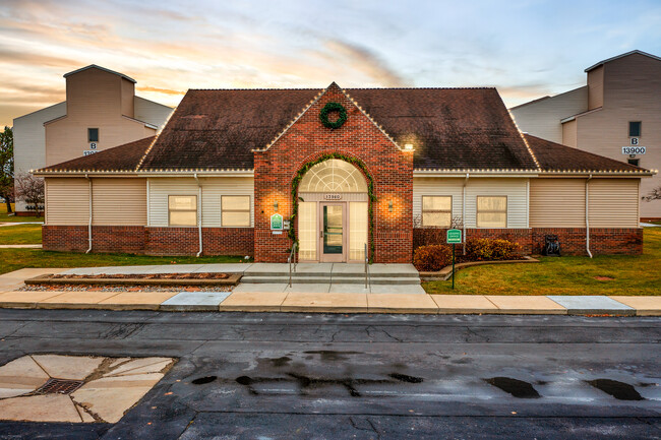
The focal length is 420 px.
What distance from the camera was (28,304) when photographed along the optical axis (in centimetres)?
1191

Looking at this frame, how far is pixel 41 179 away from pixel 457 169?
49742 mm

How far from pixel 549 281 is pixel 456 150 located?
303 inches

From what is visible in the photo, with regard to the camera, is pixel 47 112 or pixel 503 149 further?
pixel 47 112

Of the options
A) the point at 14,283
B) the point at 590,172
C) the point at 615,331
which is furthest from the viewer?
the point at 590,172

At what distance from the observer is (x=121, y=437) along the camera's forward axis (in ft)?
18.1

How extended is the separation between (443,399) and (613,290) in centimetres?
979

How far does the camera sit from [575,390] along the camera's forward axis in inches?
269

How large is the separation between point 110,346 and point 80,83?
37.6 metres

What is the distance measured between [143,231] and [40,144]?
40515 mm

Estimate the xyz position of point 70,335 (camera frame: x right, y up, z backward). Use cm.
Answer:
(-588, -262, -958)

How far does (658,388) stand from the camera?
6891 mm

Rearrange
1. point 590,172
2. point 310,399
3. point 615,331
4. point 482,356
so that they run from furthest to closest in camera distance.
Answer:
point 590,172 > point 615,331 > point 482,356 > point 310,399

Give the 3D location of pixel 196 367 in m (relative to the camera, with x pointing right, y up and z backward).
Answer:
(-2.45, -2.70, -7.74)

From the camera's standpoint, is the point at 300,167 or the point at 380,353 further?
the point at 300,167

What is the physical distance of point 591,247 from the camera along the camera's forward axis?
1930cm

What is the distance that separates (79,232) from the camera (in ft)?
66.0

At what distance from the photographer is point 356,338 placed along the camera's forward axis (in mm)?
9391

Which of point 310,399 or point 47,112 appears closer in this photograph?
point 310,399

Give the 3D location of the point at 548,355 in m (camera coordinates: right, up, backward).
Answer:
(4.33, -2.69, -8.41)

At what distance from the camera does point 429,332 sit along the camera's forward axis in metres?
9.82

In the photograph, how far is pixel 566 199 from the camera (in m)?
19.4

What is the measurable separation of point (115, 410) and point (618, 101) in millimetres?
42855
